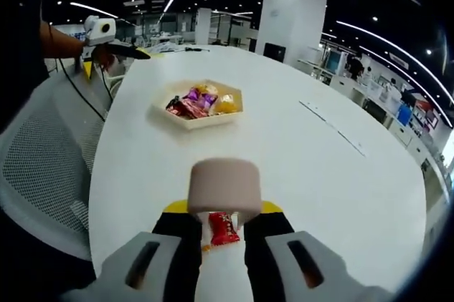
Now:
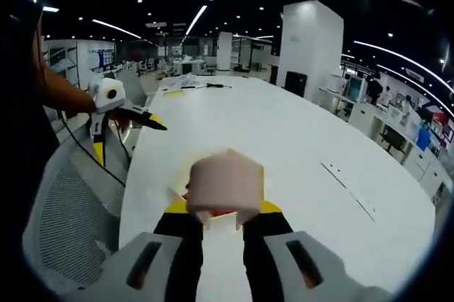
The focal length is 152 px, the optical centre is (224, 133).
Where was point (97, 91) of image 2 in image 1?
[93, 26]
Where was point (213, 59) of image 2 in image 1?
[191, 34]
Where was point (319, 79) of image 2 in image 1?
[298, 51]
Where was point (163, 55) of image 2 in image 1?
[141, 34]
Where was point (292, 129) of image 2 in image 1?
[269, 78]
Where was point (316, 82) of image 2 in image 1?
[295, 54]
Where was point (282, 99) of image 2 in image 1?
[261, 62]
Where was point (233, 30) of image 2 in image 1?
[212, 6]
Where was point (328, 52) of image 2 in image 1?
[309, 28]
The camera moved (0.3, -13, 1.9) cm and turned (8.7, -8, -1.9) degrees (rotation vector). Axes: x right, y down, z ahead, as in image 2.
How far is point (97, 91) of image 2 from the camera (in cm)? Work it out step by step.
Same point in image 1: (93, 26)
Lens distortion: too large to triangulate
Depth ≈ 22.7 cm
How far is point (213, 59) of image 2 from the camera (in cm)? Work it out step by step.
Same point in image 1: (191, 34)
Lens distortion: too large to triangulate
Depth ≈ 606.1 cm
